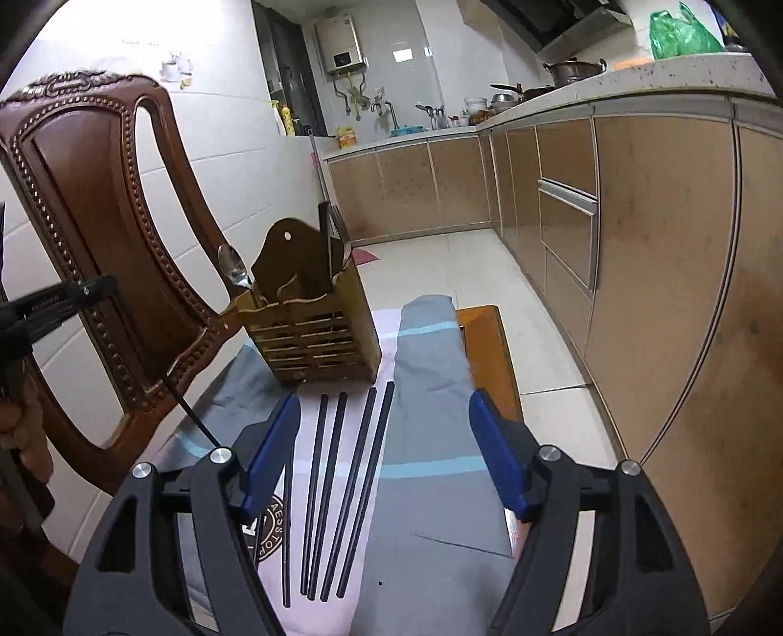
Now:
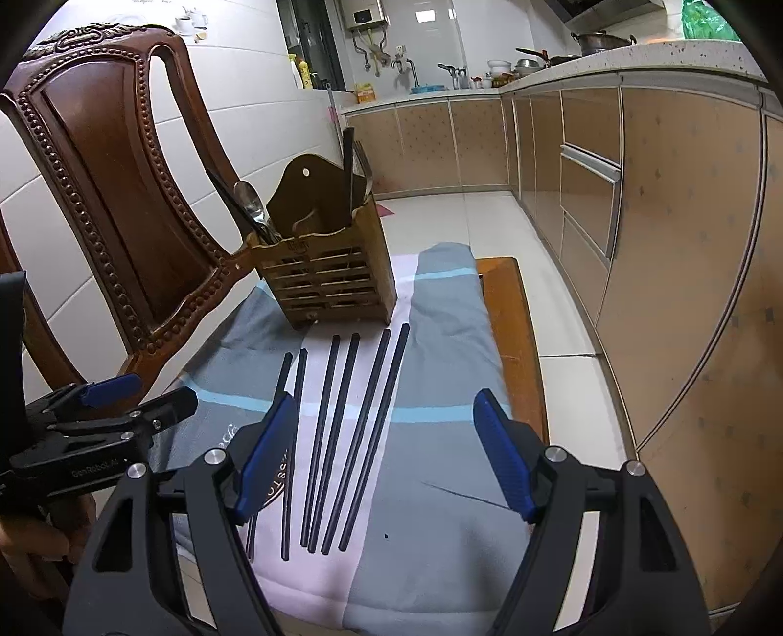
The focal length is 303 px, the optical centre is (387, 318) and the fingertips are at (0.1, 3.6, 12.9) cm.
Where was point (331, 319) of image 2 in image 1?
[318, 378]
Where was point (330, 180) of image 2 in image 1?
[310, 245]
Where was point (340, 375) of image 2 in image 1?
[330, 433]
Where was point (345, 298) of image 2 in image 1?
[330, 358]
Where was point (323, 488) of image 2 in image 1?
[319, 542]
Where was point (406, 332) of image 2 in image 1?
[391, 390]
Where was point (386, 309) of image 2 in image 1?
[371, 368]
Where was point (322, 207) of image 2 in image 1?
[304, 271]
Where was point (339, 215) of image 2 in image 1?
[320, 279]
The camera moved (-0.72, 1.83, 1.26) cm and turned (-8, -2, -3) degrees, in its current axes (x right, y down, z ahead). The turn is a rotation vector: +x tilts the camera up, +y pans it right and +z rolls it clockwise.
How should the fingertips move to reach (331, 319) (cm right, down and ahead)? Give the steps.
In image 1: (318, 378)
Lens distortion: too large to triangulate
Estimated depth: about 36.8 cm
Right of the camera = (x - centre x) * depth / focal length = (331 - 387) * 36.8 / 303 = -6.8 cm
Down from the camera = (y - centre y) * depth / focal length = (319 - 318) * 36.8 / 303 = 0.1 cm
Offset = (right, down, depth) - fingertips = (-6.8, 0.1, 36.8) - (0.1, 3.6, 12.9) = (-6.9, -3.5, 23.9) cm
Would the fingertips close on that exact spot? no
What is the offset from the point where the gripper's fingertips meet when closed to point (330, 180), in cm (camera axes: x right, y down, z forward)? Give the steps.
In image 1: (310, 245)
Lens distortion: too large to triangulate
Estimated depth: about 30.8 cm
Right of the camera: about -6.4 cm
Down from the camera: about -15.4 cm
Offset = (right, down, depth) - fingertips = (-6.4, -15.4, 30.8) - (0.1, 3.6, 12.9) = (-6.5, -19.0, 17.9) cm
Would the fingertips close on that exact spot? no
